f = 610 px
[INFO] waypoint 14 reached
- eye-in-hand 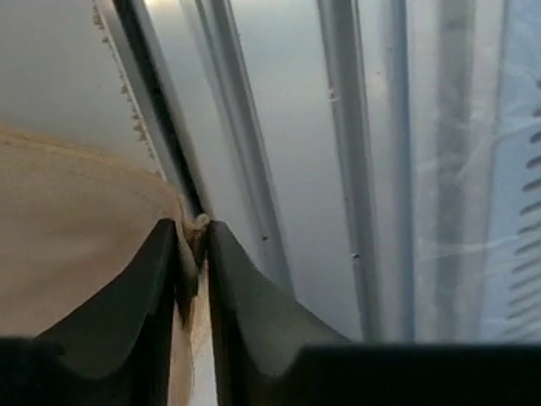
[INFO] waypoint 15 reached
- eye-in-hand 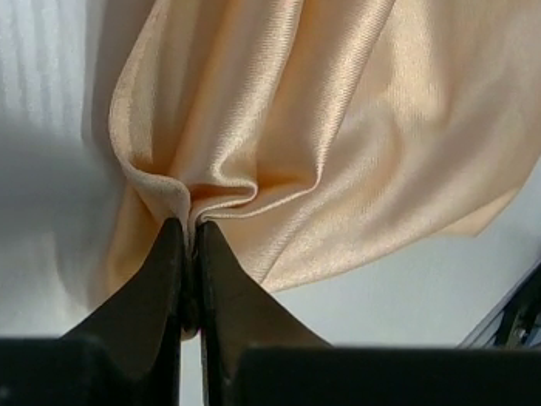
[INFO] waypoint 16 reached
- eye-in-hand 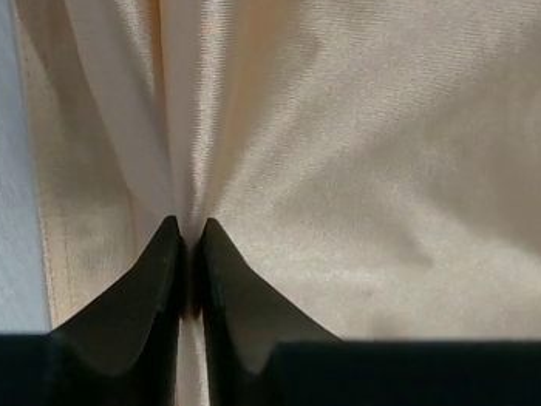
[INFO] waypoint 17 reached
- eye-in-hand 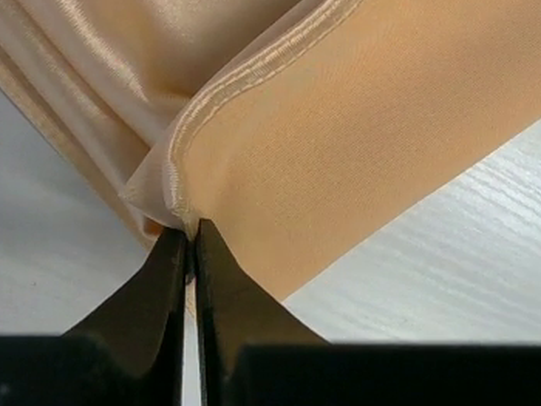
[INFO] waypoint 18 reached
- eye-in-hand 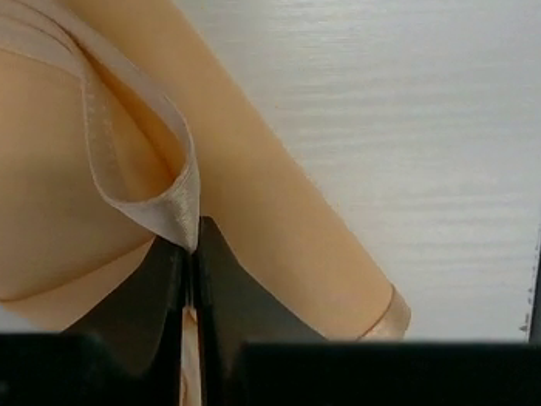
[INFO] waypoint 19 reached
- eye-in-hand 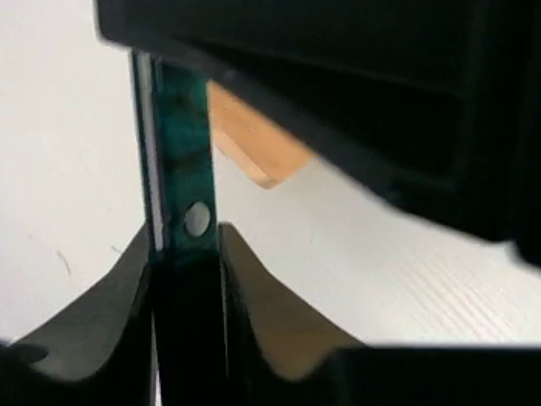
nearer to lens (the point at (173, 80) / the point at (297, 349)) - The point at (297, 349)
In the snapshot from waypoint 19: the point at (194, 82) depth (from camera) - 0.109 m
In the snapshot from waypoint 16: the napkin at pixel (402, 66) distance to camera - 0.176 m
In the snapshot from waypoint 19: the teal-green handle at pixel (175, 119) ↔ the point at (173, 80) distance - 0.007 m
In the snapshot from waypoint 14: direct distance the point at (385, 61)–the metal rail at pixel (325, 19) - 0.023 m
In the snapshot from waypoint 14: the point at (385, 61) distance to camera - 0.156 m
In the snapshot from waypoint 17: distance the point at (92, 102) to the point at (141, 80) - 0.013 m
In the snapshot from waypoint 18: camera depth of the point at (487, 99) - 0.176 m
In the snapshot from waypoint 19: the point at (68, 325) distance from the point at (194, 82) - 0.049 m
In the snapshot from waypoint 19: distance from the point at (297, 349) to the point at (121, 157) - 0.345 m
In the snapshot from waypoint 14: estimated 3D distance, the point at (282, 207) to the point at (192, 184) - 0.030 m
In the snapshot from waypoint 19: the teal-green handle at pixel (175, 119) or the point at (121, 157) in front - The teal-green handle at pixel (175, 119)
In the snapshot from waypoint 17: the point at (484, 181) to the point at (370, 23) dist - 0.074 m
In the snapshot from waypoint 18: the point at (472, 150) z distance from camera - 0.180 m
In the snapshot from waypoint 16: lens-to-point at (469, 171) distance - 0.204 m
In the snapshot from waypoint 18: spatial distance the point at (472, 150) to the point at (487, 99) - 0.015 m
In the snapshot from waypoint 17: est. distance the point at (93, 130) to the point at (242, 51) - 0.041 m
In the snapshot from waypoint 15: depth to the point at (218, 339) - 0.079 m
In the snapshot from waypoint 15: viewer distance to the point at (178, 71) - 0.140 m
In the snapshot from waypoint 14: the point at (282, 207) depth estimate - 0.178 m
